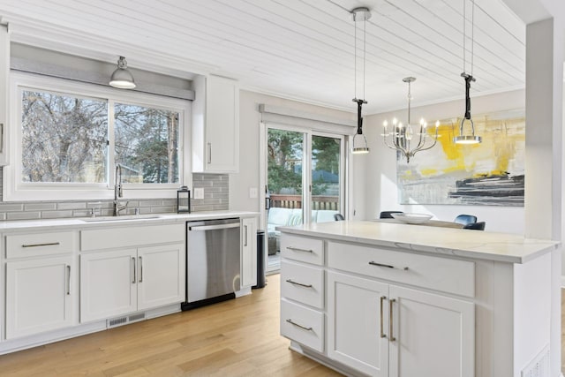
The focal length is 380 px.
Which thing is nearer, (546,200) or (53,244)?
(546,200)

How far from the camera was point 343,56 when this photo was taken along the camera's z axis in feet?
11.4

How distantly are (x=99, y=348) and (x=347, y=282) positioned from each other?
1862 millimetres

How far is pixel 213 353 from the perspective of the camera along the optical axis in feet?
8.61

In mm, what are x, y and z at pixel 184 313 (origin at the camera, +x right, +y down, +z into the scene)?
(-883, 1134, 3441)

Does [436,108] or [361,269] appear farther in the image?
[436,108]

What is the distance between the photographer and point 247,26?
9.36 feet

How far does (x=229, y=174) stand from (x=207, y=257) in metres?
1.14

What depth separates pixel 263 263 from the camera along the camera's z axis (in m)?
4.32

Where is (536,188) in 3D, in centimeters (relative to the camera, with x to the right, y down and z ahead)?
(139, 0, 208)

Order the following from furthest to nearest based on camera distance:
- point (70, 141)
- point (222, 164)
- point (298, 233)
point (222, 164)
point (70, 141)
point (298, 233)

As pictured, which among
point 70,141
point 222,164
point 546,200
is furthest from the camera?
point 222,164

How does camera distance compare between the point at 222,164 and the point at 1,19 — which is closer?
the point at 1,19

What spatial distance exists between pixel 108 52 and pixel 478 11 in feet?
9.53

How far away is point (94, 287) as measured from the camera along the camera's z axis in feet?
9.62

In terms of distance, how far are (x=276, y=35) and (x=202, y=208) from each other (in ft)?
6.67

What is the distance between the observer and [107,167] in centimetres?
359

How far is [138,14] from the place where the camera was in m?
2.65

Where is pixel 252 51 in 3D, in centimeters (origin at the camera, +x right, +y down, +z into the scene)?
(-27, -122, 338)

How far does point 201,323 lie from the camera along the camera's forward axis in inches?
126

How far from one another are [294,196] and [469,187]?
7.35 feet

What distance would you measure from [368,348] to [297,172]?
3.35 meters

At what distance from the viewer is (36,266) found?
267 centimetres
